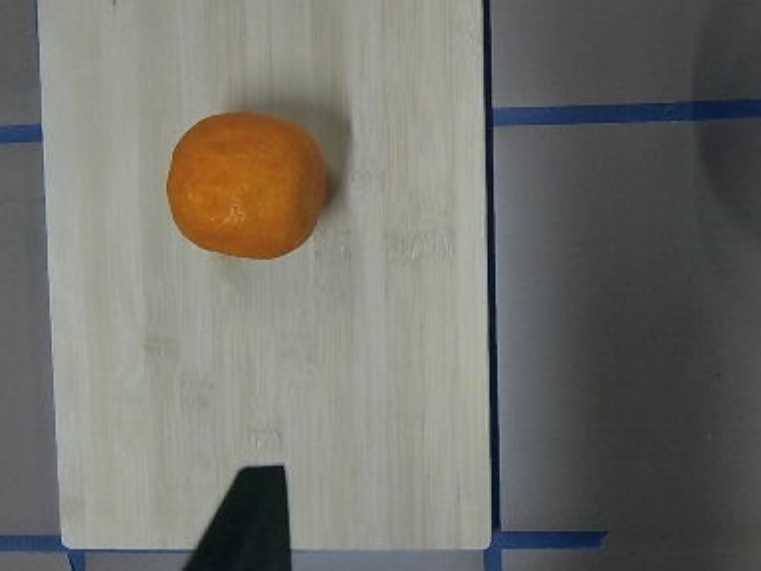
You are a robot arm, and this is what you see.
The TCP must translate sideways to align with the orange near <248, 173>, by 127mm left.
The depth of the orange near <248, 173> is 429mm.
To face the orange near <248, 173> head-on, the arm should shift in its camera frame up.
